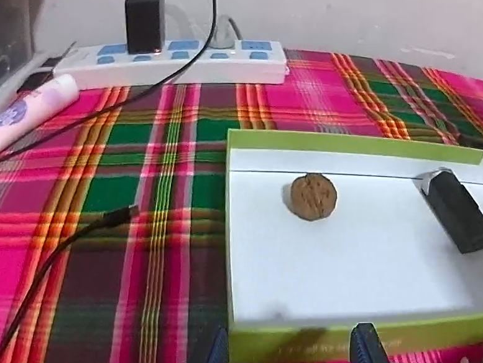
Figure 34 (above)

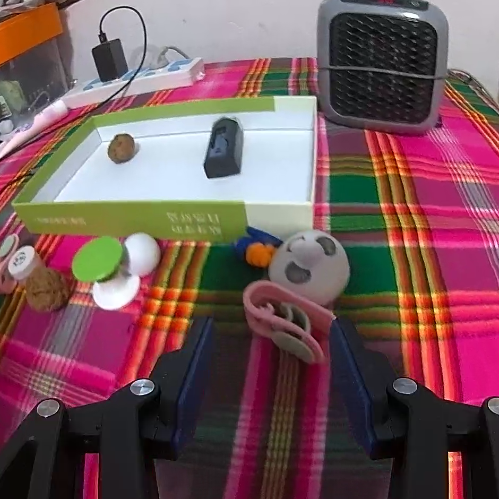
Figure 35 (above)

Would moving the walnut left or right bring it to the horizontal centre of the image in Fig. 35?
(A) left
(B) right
(B)

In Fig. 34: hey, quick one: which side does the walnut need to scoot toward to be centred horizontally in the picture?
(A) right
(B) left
(B)

